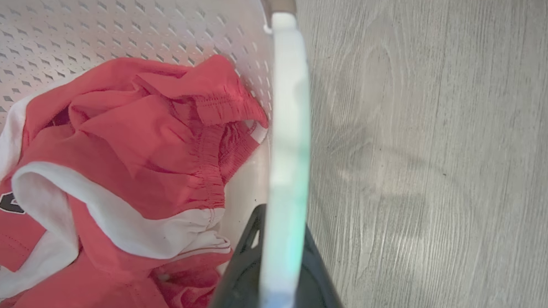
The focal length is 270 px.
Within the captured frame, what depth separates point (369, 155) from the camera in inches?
12.04

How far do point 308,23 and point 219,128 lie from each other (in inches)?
8.16

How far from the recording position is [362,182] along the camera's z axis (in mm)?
304

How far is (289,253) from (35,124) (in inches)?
8.50

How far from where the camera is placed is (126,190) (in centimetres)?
15.2

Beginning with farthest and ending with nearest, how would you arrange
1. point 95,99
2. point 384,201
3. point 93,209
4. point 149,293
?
point 384,201 > point 95,99 > point 149,293 > point 93,209

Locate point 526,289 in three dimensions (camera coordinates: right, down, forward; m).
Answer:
(0.270, 0.145, 0.275)

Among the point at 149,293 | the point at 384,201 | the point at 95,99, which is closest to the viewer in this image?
the point at 149,293

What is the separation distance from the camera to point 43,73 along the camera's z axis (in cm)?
20.7

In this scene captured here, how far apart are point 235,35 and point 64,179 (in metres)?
0.116

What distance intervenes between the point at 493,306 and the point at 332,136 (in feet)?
0.826

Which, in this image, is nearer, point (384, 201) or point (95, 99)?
point (95, 99)

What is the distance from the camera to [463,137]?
0.297 meters

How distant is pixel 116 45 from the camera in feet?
0.630

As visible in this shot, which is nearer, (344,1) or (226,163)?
(226,163)

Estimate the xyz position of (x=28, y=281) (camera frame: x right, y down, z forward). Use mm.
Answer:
(-157, 81, 164)

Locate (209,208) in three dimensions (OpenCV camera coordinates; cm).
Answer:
(-4.3, 3.6, 18.1)

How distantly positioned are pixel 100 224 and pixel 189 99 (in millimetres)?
90

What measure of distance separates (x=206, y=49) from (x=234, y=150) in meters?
0.071

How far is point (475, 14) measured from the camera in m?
0.308

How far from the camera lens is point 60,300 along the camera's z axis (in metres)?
0.157

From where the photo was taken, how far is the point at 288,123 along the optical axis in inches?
2.67

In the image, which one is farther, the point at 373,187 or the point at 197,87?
the point at 373,187
